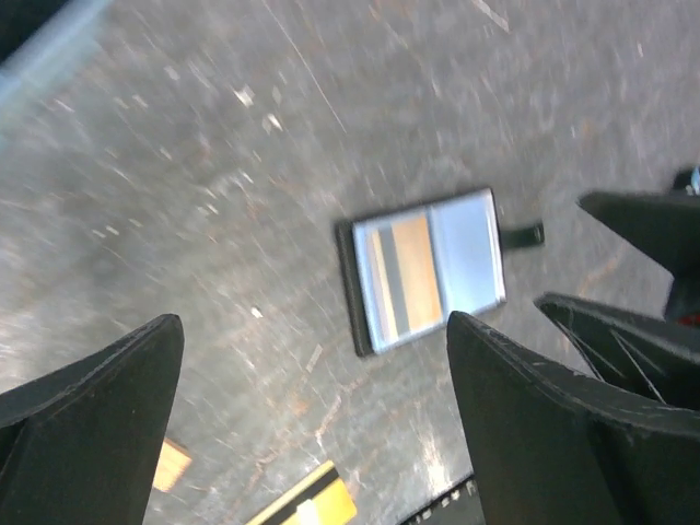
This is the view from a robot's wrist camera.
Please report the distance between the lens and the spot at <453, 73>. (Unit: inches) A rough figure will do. roughly 15 in
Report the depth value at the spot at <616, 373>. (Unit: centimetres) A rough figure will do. roughly 25 cm
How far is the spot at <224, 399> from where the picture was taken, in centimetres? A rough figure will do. roughly 31 cm
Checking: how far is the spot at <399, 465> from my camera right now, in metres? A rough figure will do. roughly 0.39 m
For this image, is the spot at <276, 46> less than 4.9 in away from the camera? no
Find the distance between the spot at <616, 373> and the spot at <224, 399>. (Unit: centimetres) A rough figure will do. roughly 23 cm
